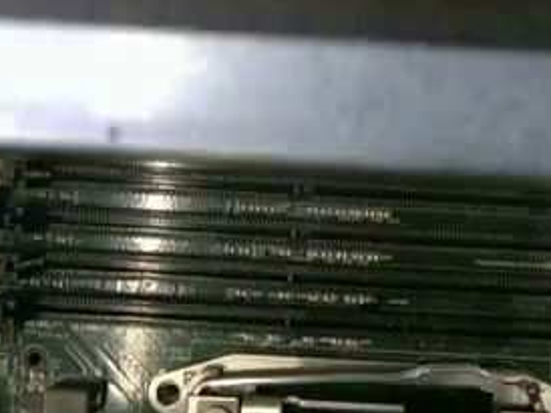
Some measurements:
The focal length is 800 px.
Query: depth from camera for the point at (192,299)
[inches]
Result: 7.7 in
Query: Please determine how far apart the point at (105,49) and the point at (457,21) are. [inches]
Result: 0.7 in
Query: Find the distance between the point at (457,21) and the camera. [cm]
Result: 4.2 cm
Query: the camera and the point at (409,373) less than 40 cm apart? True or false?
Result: true
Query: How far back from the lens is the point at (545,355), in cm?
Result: 18.7 cm
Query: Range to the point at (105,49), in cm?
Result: 4.4 cm
